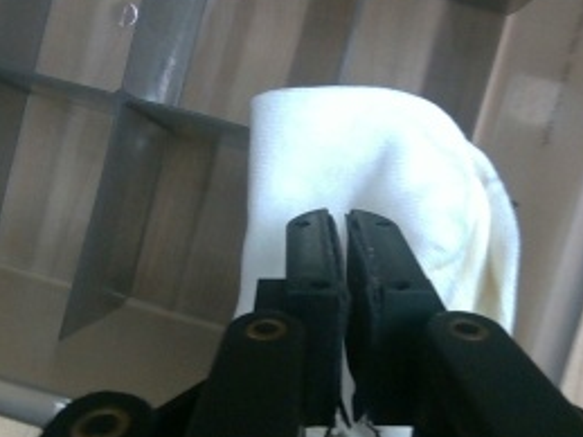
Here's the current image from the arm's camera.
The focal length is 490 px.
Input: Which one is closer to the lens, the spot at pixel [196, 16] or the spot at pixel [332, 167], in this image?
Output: The spot at pixel [332, 167]
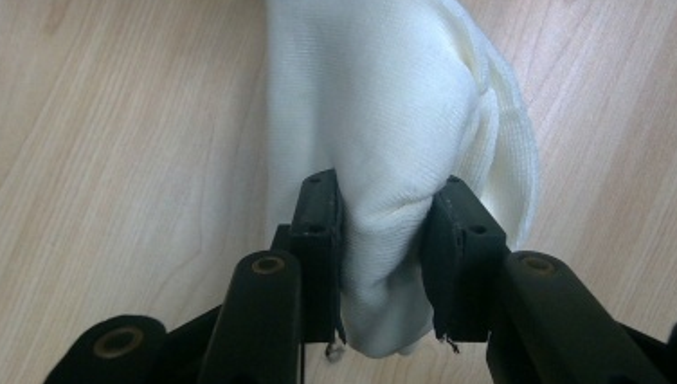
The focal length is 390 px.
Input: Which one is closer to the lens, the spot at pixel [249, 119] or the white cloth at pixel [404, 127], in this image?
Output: The white cloth at pixel [404, 127]
